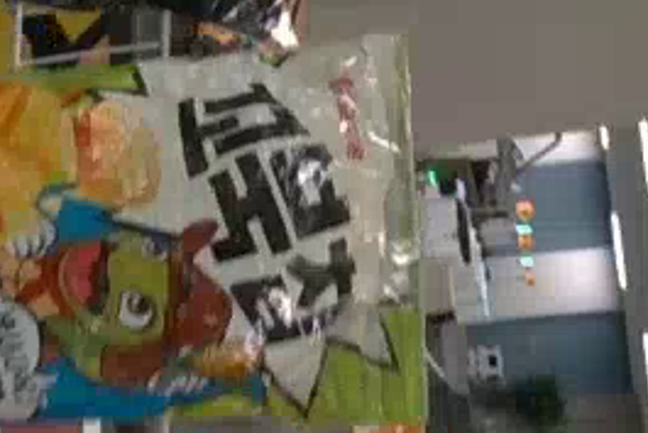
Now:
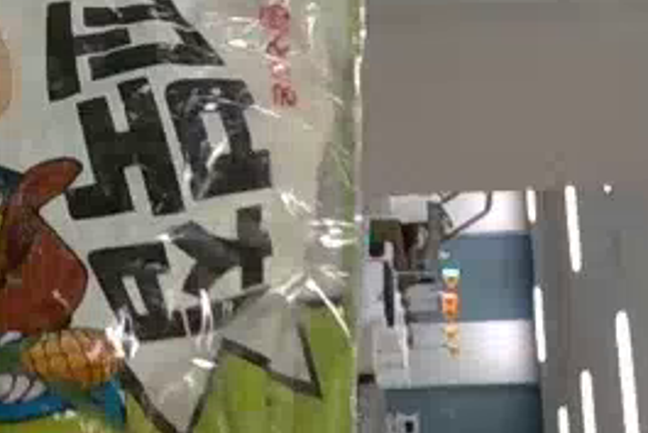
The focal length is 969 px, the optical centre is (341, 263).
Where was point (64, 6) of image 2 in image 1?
[190, 102]
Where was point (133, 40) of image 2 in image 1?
[241, 122]
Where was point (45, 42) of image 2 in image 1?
[179, 132]
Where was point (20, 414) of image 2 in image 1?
[194, 400]
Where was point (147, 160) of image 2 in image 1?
[263, 213]
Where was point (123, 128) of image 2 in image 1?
[243, 192]
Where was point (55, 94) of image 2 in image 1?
[191, 172]
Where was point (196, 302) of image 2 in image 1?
[307, 312]
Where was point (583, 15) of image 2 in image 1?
out of view
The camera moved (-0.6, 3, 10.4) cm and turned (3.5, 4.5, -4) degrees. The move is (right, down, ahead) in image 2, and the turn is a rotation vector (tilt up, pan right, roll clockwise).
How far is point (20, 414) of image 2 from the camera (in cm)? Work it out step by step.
Match in image 1: (194, 400)
Lens distortion: small
Without the rotation = (194, 400) rotated by (-3.5, -4.5, 4) degrees = (102, 450)
Disparity in x = 102 - 20 = 82 px
Pixels from centre = 102 - 341 = -239 px
Depth = (focal length * move right - pixels from centre * move ahead) / disparity = (969 * (-0.6) - (-239) * 10.4) / 82 = (-581.4 - (-2485.6)) / 82 = 1904.2 / 82 = 23.2 cm
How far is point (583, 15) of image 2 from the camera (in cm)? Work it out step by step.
Match in image 1: out of view, so can't triangulate
Depth ~ 161.1 cm
